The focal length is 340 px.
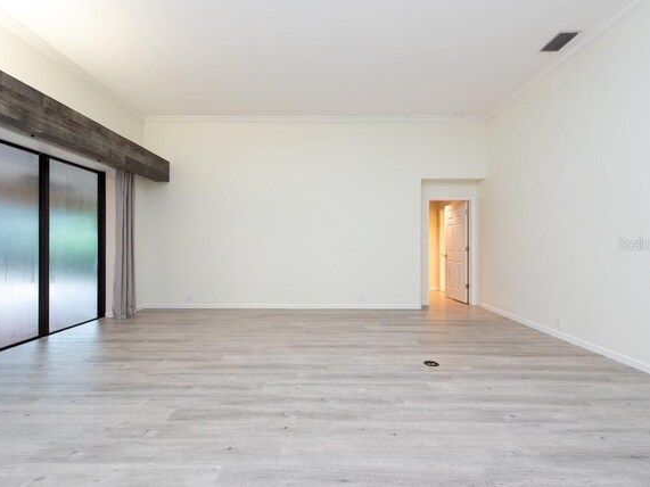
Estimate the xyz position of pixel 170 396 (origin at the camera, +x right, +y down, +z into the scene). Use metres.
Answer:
(-1.18, 1.16, 2.58)

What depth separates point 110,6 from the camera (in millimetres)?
3241

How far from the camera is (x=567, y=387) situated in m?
2.78

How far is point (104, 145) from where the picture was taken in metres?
4.32

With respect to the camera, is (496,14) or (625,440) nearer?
(625,440)

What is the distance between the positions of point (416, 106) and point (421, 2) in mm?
2482

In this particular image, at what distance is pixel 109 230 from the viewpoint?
17.9ft

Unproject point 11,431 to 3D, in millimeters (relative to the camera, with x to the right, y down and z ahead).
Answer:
(-1924, 1158, 2072)

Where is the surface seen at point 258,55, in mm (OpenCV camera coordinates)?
(-795, -2263, 4088)

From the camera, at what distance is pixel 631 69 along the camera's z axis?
331 centimetres

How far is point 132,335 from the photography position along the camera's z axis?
4.36 metres

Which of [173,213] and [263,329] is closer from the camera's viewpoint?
[263,329]

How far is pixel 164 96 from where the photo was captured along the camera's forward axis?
17.1 feet

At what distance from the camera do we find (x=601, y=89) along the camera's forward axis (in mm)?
3667

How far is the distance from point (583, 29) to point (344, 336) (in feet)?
14.2

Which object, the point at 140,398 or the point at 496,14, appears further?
the point at 496,14

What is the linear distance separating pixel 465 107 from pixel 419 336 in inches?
154

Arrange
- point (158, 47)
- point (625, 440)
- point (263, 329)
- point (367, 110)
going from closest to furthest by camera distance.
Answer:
point (625, 440), point (158, 47), point (263, 329), point (367, 110)

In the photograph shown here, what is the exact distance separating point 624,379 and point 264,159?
559 cm

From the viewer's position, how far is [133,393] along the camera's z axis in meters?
2.63

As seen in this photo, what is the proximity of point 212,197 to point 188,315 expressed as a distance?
212 centimetres

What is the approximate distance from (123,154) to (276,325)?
3229 mm

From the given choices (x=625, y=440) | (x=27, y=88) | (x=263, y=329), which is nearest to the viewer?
(x=625, y=440)
